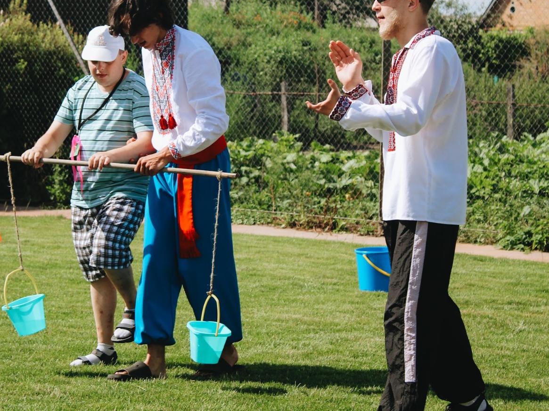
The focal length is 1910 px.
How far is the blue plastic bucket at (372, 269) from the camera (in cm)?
1308.0
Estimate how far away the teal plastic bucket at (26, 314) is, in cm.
982.3
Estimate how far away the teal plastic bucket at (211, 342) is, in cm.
910.3
